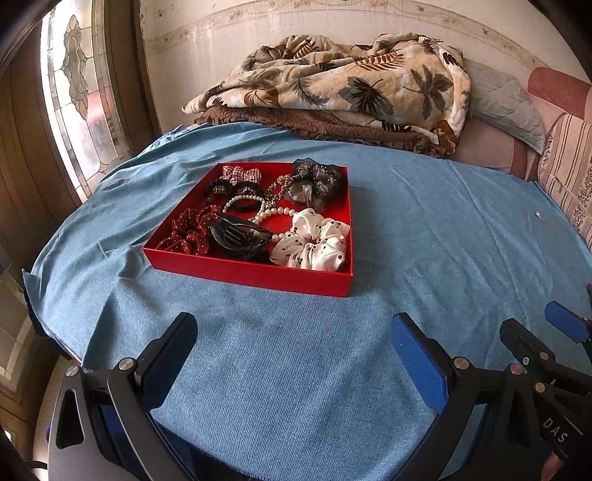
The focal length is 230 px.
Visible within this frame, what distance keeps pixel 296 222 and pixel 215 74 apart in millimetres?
1039

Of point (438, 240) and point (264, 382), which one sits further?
point (438, 240)

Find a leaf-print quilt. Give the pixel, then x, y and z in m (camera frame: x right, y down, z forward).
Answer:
[333, 81], at (0.104, -0.442, 0.481)

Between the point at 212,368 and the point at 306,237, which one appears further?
the point at 306,237

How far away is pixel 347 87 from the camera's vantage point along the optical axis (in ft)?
1.532

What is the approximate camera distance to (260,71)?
0.579 meters

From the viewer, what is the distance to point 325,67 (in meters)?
0.512

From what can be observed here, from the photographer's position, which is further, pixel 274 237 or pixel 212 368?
pixel 274 237

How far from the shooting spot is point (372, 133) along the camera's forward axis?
537mm

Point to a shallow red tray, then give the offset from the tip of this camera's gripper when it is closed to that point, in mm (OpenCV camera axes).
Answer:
(255, 275), offset (-38, -8, 91)

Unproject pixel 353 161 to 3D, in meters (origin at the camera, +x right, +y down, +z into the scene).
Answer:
(0.131, -0.194, 0.469)

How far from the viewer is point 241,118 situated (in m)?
0.655

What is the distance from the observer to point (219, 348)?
0.598 feet

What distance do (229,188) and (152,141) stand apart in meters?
1.051

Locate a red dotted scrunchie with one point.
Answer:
(189, 231)

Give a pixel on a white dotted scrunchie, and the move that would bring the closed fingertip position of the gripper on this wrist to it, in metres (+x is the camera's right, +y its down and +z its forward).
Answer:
(315, 244), offset (0.021, -0.038, 0.101)

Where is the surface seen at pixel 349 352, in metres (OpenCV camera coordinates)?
(0.048, 0.090, 0.179)

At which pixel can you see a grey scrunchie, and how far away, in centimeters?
(318, 181), 31.5 centimeters

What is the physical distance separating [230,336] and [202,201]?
242 millimetres

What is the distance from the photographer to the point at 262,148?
539mm

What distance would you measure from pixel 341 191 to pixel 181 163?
0.374m

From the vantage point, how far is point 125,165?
0.537m

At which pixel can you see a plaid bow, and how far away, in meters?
(241, 174), 0.367 meters
